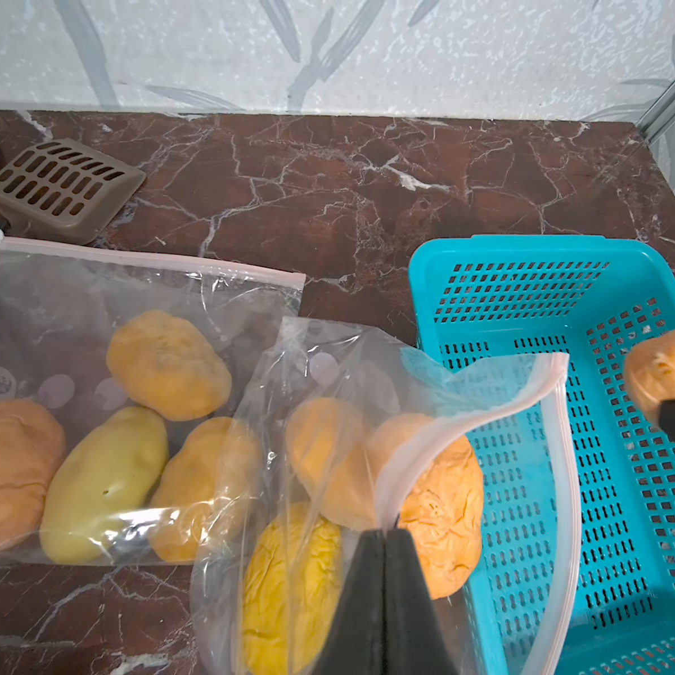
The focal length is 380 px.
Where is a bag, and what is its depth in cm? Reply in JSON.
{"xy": [71, 329], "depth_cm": 31.0}
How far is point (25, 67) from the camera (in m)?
0.375
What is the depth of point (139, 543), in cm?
23.9
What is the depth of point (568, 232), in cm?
49.8
